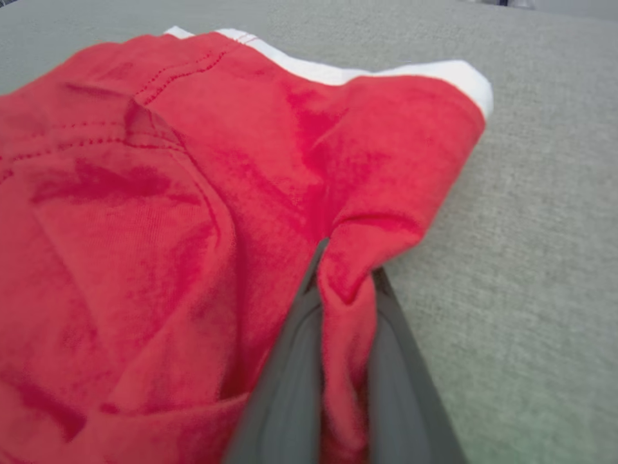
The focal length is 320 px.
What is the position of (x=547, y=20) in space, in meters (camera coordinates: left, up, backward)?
(-0.152, 0.136, -0.177)

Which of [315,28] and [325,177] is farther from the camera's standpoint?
[315,28]

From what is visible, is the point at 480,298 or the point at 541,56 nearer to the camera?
the point at 480,298

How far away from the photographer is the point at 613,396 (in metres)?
0.072

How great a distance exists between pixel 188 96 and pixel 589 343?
0.175 metres

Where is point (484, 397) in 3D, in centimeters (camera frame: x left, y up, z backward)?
(-4.7, -4.5, -7.9)

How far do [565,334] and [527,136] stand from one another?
0.085 meters

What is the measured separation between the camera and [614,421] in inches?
2.74

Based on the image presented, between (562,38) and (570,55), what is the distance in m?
0.019

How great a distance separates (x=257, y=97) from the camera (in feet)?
0.483

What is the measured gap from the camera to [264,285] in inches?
3.96

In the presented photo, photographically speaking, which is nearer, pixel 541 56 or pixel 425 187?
pixel 425 187

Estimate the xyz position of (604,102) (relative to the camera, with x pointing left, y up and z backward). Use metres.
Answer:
(-0.140, 0.062, -0.129)

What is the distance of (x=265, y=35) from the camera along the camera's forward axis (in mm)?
210

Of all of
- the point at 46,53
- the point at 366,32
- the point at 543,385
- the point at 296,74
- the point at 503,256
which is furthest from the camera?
the point at 46,53

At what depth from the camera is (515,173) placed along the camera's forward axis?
0.114 metres

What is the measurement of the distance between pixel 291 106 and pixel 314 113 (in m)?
0.016

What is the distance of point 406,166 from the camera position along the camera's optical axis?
8.9cm

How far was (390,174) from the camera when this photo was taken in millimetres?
90

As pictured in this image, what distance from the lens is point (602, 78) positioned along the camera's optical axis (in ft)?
0.454

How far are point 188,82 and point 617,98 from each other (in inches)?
8.03

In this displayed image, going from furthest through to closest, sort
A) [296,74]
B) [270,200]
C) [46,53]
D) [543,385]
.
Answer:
[46,53], [296,74], [270,200], [543,385]

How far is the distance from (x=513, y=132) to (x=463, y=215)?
0.175 feet
